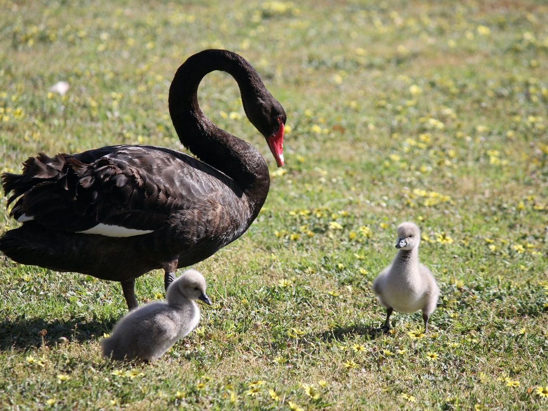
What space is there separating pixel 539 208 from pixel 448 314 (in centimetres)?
542

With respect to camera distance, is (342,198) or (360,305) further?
(342,198)

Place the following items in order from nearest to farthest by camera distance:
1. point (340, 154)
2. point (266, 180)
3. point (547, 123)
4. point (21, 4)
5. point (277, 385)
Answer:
point (277, 385)
point (266, 180)
point (340, 154)
point (547, 123)
point (21, 4)

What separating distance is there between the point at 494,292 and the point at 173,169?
3.85 meters

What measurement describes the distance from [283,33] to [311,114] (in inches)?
361

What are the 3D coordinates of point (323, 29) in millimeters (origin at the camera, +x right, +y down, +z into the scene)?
(1188, -4250, 31418)

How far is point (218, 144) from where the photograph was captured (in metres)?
11.3

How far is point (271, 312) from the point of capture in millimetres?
11109

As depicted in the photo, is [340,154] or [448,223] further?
[340,154]

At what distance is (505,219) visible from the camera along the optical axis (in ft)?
52.7

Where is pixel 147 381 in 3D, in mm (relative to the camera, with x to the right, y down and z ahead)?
(-810, 1131, 8362)

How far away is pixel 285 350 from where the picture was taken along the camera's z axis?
996 cm

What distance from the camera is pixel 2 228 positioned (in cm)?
1272

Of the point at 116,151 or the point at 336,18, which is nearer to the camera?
the point at 116,151

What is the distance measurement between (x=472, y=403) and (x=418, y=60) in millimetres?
19656

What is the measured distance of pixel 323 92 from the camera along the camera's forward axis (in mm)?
24029

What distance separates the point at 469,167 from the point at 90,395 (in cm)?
1174

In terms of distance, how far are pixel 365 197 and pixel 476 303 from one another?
486cm

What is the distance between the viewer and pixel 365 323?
36.2ft

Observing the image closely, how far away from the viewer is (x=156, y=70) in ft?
77.5

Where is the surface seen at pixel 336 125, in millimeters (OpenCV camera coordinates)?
(1005, -1289, 20919)

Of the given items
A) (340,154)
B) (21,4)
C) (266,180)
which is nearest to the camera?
(266,180)

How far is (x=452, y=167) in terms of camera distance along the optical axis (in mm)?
18789
